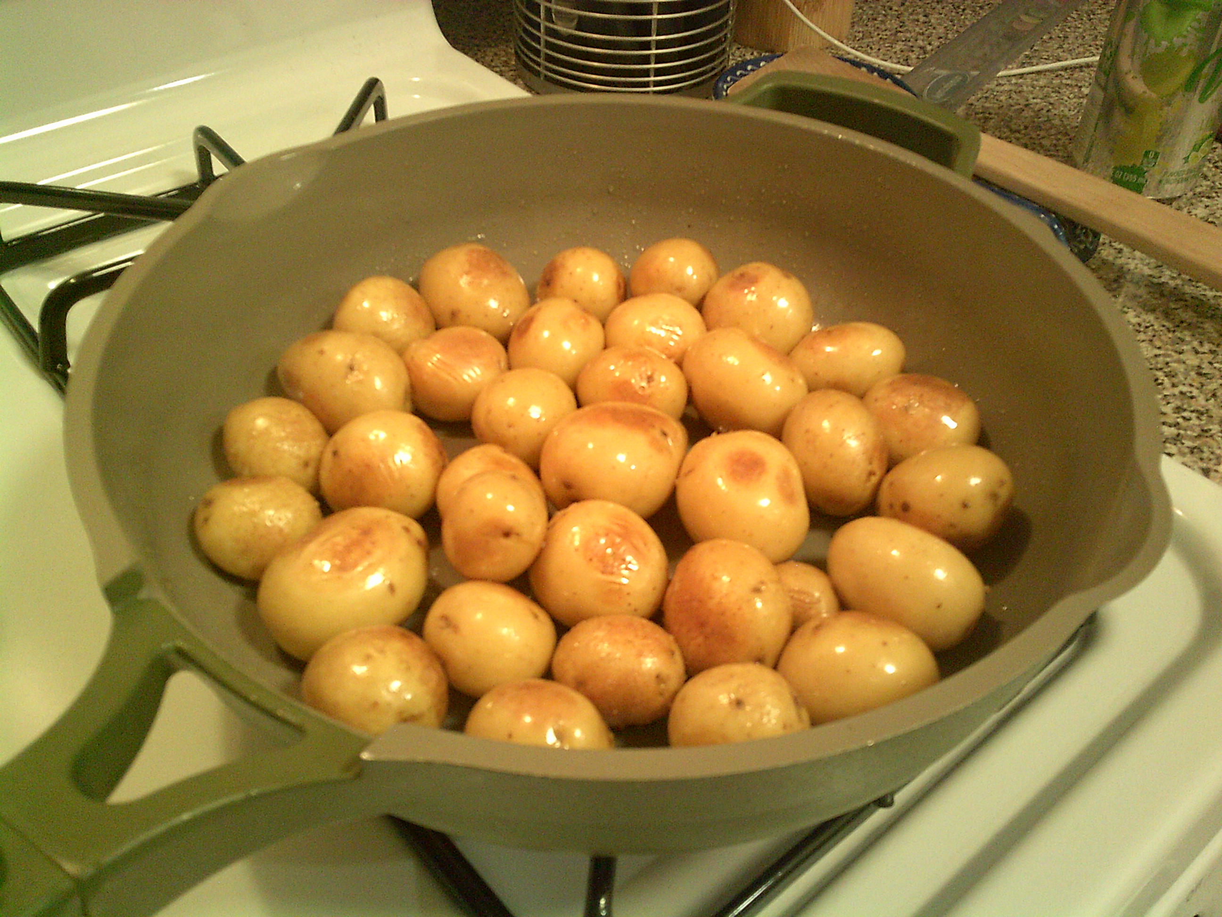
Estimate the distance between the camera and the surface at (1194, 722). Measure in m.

around 0.306 meters

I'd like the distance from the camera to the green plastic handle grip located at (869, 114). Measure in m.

around 0.393 meters

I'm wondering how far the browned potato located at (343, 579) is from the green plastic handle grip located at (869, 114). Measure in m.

around 0.221 meters

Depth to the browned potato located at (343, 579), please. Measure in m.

around 0.307 meters

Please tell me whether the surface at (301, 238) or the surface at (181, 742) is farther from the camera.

the surface at (301, 238)

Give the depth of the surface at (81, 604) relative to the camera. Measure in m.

around 0.322 meters

